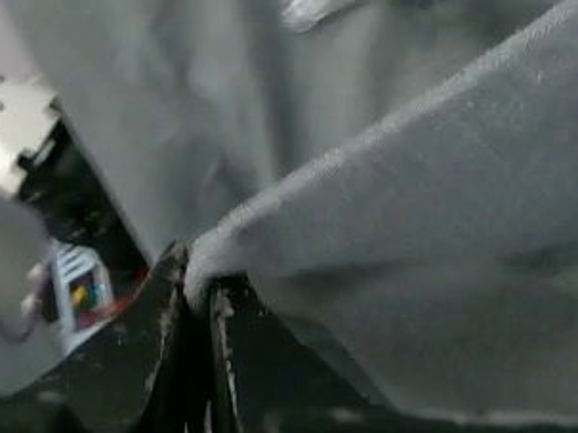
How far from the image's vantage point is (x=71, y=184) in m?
0.49

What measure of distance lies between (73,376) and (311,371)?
27mm

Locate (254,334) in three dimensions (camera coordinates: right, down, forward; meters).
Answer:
(-0.005, 0.015, 0.099)

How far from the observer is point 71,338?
586 mm

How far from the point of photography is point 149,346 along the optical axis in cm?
9.4

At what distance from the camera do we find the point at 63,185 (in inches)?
19.10

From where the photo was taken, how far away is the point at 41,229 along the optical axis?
66.7 cm

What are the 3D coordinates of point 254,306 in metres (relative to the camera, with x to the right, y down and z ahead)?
(-0.005, 0.013, 0.111)

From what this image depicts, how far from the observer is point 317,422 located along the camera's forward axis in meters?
0.04

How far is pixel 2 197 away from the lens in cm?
71.0

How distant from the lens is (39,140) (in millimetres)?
478

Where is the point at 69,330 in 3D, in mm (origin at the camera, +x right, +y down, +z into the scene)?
(-175, 91, 592)

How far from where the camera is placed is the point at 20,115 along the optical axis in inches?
18.81
